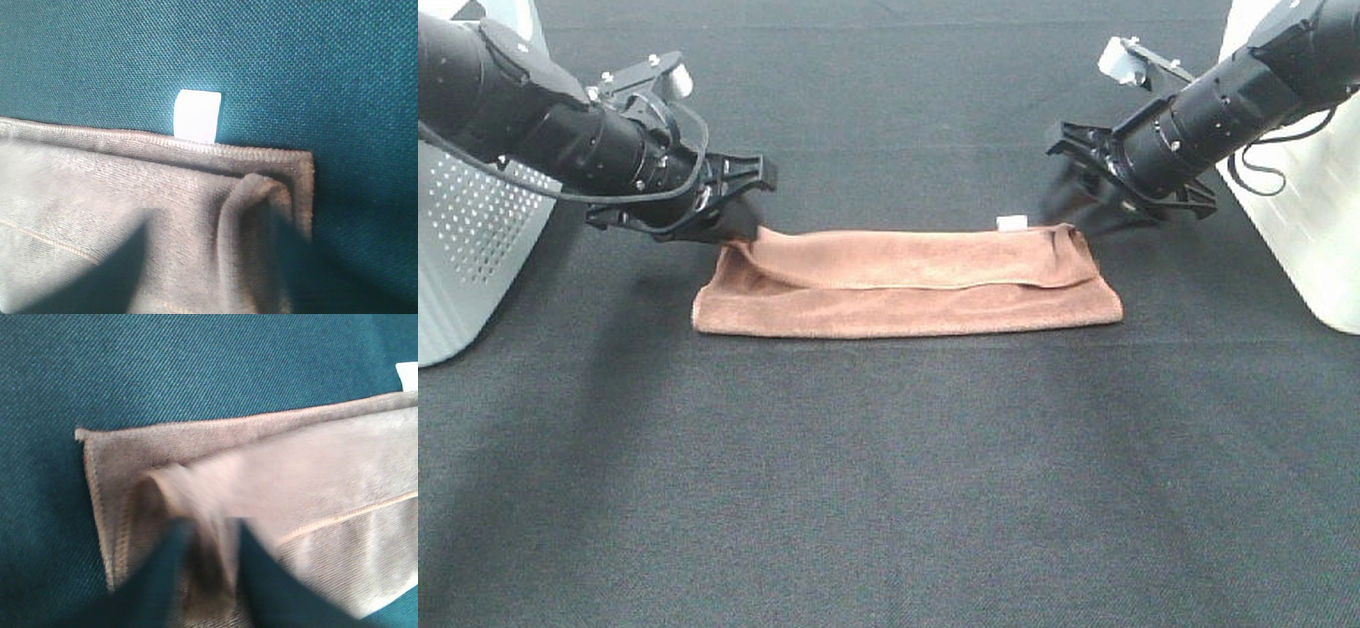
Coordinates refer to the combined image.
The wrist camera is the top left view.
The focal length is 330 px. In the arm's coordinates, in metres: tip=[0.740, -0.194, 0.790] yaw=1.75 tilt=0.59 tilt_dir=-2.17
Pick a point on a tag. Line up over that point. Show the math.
Tag: pixel (198, 115)
Spot straight below the gripper: (221, 225)
Offset right in the picture ~ -0.022 m
Offset up in the picture ~ 0.048 m
Picture right, in the arm's axes = (cos(yaw), sin(yaw)) = (cos(1.75), sin(1.75)) = (-0.178, 0.984)
Picture up, in the arm's axes = (-sin(yaw), cos(yaw)) = (-0.984, -0.178)
Move = offset right * picture right + offset up * picture up = -0.022 * (-0.178, 0.984) + 0.048 * (-0.984, -0.178) = (-0.043, -0.030) m
New position = tip + move = (0.740, -0.194) + (-0.043, -0.030) = (0.697, -0.224) m
Distance to move = sqrt((-0.043)**2 + (-0.030)**2) = 0.052 m
Already lined up (within 0.02 m)? 0.052 >= 0.02, so no
